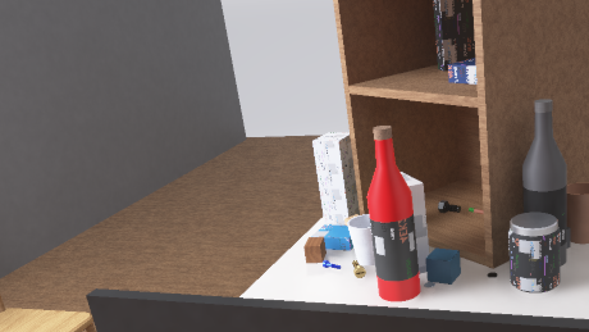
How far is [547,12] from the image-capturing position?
111.6 cm

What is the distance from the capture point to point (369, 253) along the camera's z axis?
1240mm

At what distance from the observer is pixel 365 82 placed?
4.594 ft

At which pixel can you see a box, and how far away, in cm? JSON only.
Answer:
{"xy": [336, 177], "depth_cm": 146.3}

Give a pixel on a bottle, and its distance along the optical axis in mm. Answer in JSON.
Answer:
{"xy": [546, 173], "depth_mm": 1066}

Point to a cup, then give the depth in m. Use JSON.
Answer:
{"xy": [583, 210], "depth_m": 1.162}

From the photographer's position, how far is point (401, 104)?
4.851 feet

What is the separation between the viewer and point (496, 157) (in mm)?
1103

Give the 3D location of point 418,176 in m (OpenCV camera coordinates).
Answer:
(0.300, 0.024, 1.541)

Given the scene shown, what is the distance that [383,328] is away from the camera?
0.706 metres

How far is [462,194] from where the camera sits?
1515 mm

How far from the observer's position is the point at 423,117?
1.520 m

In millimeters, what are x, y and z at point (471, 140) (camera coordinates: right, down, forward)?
(436, -65, 1553)
